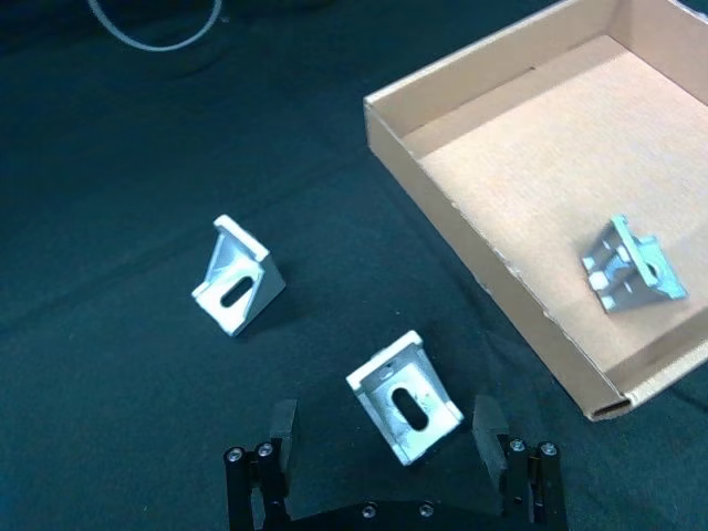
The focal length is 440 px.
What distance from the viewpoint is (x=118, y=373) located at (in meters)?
0.229

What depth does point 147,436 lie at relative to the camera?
0.214 metres

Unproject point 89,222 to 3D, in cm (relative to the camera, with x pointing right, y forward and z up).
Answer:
(-16.8, 27.4, 2.8)

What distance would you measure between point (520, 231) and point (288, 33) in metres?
0.239

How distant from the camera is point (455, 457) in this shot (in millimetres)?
198

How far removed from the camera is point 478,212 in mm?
253

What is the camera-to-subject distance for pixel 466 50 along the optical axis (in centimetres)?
26.0

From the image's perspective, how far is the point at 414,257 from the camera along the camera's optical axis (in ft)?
0.801

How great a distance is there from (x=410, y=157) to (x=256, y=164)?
10.8 cm

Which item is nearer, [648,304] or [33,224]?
[648,304]

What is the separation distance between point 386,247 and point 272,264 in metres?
0.068

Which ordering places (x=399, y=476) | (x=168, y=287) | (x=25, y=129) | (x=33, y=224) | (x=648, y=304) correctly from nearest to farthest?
(x=399, y=476), (x=648, y=304), (x=168, y=287), (x=33, y=224), (x=25, y=129)

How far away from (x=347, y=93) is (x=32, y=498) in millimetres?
294

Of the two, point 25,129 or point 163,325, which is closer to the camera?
point 163,325

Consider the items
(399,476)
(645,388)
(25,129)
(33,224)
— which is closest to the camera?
(645,388)

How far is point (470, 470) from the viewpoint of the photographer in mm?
194

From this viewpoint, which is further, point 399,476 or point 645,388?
point 399,476

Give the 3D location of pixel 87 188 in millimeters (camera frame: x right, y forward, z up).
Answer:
(-176, 287, 52)

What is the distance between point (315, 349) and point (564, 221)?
156 millimetres

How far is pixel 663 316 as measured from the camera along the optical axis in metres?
0.217

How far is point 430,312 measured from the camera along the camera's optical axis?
0.229 m

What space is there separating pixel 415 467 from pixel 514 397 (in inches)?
2.26

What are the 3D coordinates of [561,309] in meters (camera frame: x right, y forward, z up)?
(0.107, 0.222, -0.022)
